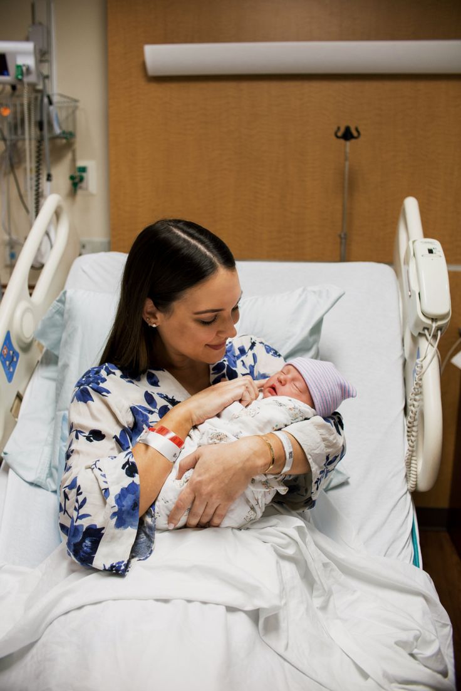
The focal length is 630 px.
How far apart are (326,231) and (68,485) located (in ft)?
6.49

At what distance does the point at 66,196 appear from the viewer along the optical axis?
3.12m

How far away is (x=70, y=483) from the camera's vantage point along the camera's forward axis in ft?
4.36

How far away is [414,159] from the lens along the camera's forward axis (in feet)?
9.30

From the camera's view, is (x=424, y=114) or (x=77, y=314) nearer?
(x=77, y=314)

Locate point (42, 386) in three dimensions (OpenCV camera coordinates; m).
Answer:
(-0.61, 0.13, 2.05)

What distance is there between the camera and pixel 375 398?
198 cm

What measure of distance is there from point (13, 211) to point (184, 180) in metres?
0.89

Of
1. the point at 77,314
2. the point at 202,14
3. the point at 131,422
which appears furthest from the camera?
the point at 202,14

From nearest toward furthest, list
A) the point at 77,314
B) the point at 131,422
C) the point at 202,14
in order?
the point at 131,422, the point at 77,314, the point at 202,14

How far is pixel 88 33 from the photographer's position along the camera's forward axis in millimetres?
2951

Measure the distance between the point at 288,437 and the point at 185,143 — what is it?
1920mm

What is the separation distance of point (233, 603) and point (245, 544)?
0.50 feet

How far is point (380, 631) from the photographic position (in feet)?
4.30

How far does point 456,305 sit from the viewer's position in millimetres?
2896

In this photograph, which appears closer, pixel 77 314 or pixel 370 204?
pixel 77 314

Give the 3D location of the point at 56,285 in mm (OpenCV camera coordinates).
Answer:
(-652, -226, 2355)

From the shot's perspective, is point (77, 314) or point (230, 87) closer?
point (77, 314)

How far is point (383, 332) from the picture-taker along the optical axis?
6.96 feet

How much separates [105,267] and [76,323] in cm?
41

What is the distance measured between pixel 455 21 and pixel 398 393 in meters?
1.76

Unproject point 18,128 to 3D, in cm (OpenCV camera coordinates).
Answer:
(-101, -103, 299)

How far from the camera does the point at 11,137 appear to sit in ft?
9.66
